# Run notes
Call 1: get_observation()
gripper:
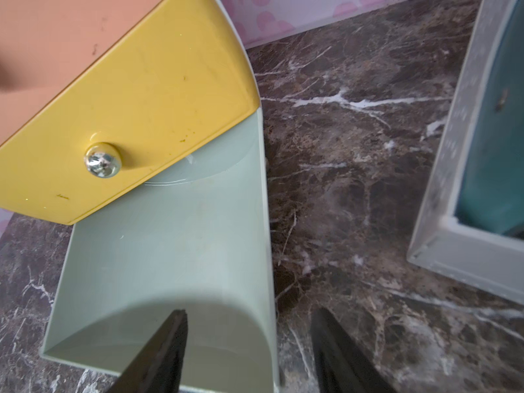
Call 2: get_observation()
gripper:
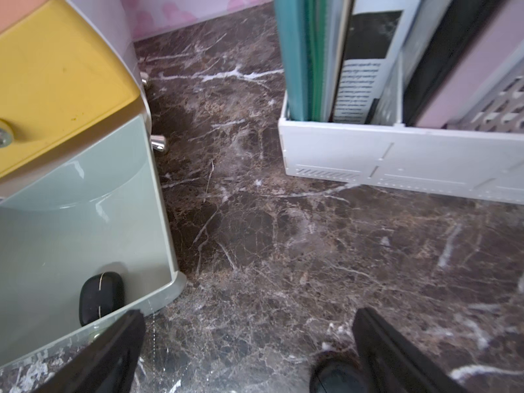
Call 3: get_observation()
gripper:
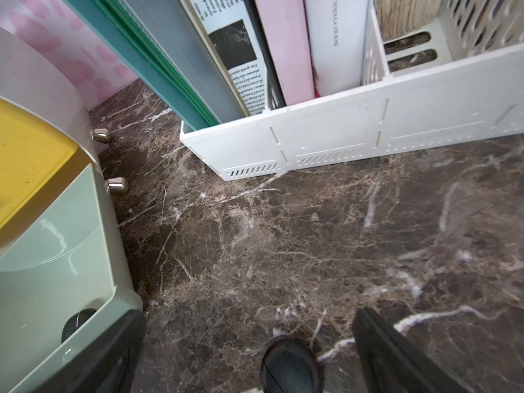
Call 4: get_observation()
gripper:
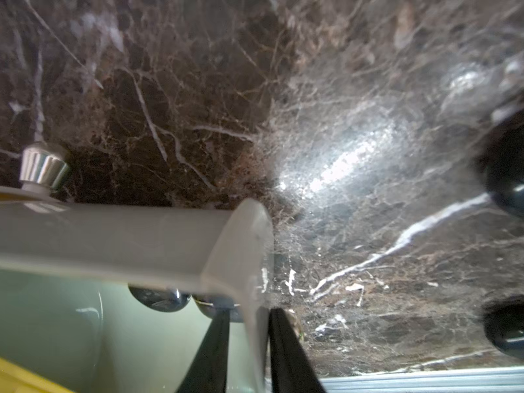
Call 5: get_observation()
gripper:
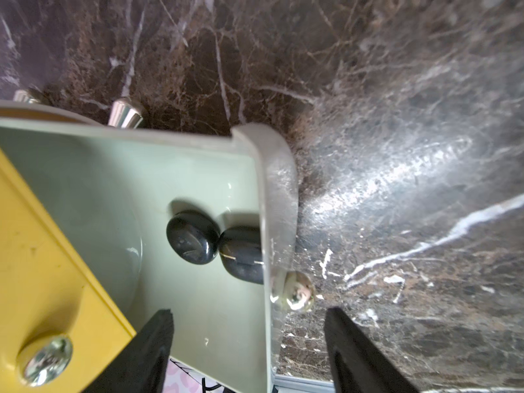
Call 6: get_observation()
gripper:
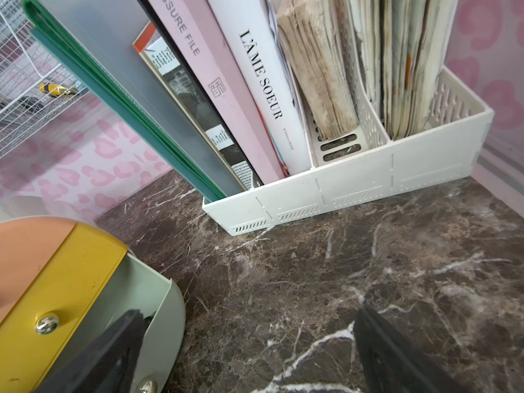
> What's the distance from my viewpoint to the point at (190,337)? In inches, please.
12.3 inches.
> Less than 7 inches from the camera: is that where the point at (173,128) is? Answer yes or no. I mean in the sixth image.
No.
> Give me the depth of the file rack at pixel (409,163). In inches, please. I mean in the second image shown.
7.3 inches.
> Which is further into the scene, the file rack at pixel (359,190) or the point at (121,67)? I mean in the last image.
The file rack at pixel (359,190).
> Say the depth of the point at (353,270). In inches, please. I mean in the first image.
7.5 inches.
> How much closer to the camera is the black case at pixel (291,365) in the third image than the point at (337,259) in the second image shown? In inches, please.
1.9 inches.
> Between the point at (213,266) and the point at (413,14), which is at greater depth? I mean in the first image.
The point at (413,14).
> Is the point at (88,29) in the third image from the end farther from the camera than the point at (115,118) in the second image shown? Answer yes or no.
No.
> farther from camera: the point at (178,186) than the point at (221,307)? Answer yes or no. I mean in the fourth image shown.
No.
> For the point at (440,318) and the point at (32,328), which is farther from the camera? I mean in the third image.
The point at (32,328).
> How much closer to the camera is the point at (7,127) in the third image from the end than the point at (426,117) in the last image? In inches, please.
6.7 inches.
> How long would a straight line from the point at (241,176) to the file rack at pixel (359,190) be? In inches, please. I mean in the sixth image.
6.8 inches.
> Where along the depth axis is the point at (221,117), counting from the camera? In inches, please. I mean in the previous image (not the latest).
6.0 inches.
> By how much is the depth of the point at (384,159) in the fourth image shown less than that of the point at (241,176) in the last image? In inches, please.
9.5 inches.
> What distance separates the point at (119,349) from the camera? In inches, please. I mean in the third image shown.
2.9 inches.
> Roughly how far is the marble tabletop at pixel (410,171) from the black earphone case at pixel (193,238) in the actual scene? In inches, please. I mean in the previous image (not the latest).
6.0 inches.
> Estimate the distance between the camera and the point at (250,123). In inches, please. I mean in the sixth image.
9.3 inches.
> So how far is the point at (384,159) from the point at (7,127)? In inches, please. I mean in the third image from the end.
9.1 inches.
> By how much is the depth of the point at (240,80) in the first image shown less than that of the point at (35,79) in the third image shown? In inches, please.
4.6 inches.
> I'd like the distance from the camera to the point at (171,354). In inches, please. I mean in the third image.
8.8 inches.
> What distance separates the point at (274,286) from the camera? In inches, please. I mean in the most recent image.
11.9 inches.
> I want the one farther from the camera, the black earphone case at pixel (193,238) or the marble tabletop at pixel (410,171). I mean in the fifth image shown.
The black earphone case.
